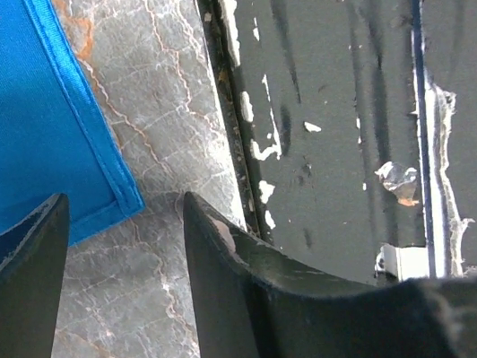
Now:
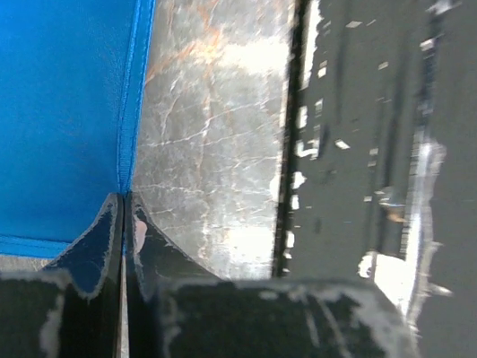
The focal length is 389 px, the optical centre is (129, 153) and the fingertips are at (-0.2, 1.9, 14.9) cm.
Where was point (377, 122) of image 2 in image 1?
[354, 80]
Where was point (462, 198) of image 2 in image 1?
out of view
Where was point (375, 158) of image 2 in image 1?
[361, 130]
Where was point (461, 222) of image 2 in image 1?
out of view
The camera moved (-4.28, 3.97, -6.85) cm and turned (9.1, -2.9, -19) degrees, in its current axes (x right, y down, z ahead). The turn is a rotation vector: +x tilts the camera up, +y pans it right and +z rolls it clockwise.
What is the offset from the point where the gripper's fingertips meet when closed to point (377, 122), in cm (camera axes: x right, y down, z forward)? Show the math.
In image 1: (354, 80)
Lens distortion: small
Corrected for the turn = (354, 80) rotated by (-9.1, 2.9, 19) degrees = (382, 223)
Disparity in y = 223 - 122 = 101 px
Pixels from centre = 223 - 153 = 70 px
Depth = (focal length · move down - pixels from centre · move ahead) / disparity = (389 · 3.97 - 70 · (-6.85)) / 101 = (1544.33 - (-479.5)) / 101 = 2023.83 / 101 = 20.0 cm
Right of the camera = (x - centre x) · depth / focal length = (377 - 129) · 20.0 / 389 = 12.8 cm
Down from the camera = (y - centre y) · depth / focal length = (122 - 153) · 20.0 / 389 = -1.6 cm
Offset = (right, down, depth) - fingertips = (12.8, -1.6, 20.0) - (-0.2, 1.9, 14.9) = (13.0, -3.5, 5.1) cm
Between the fingers? no
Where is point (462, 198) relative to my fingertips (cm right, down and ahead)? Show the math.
In image 1: out of view, so can't triangulate
Depth by eye ≈ 19.4 cm
Right of the camera ≈ 16.8 cm
Down from the camera ≈ 2.3 cm
Offset = (right, down, depth) - fingertips = (16.8, 2.3, 19.4) - (-0.2, 1.9, 14.9) = (17.0, 0.4, 4.5) cm
Between the fingers? no
